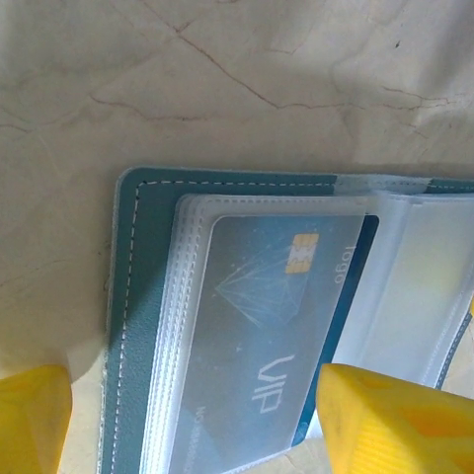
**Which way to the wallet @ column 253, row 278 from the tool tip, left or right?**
Right.

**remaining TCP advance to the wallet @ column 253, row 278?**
1.3 centimetres.

